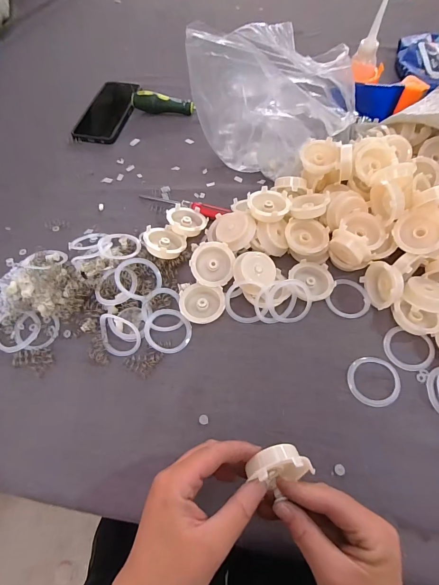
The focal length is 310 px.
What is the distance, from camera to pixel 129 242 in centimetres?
42.2

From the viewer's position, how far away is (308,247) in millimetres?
395

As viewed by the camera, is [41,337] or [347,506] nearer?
[347,506]

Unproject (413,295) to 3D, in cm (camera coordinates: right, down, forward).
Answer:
(22.3, 0.3, 35.6)

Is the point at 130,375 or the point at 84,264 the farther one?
the point at 84,264

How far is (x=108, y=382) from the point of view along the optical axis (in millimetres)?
339

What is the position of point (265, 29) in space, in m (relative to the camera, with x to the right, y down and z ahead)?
(0.055, -0.317, 0.372)

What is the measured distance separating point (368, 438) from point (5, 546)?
40.14 inches

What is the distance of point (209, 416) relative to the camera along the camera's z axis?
0.32 metres

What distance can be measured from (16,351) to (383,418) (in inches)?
15.97

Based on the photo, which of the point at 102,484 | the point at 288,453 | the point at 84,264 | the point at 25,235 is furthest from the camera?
the point at 25,235

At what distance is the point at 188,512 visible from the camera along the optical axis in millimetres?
203

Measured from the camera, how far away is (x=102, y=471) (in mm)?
300

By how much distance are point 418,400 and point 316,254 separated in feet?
0.64

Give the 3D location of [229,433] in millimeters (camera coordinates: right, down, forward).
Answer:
(10, 143, 313)

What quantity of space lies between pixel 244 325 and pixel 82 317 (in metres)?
0.19

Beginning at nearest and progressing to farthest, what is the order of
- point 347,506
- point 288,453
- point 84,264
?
1. point 347,506
2. point 288,453
3. point 84,264

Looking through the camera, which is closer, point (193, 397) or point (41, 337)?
point (193, 397)

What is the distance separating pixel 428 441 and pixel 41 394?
404mm

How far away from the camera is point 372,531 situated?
0.20m

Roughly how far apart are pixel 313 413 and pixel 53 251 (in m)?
0.38

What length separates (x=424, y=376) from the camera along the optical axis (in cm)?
33.3

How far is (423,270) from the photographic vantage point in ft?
1.26
